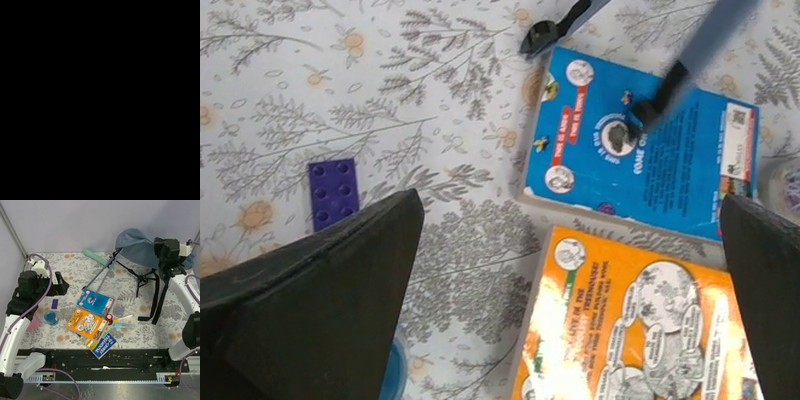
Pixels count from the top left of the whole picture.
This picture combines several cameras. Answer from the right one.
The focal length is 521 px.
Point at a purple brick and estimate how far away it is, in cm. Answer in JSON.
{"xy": [334, 193], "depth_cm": 36.8}
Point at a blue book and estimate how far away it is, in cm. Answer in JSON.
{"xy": [650, 149], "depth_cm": 42.9}
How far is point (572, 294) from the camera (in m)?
0.36
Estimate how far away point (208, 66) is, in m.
0.37
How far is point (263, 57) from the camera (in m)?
0.39
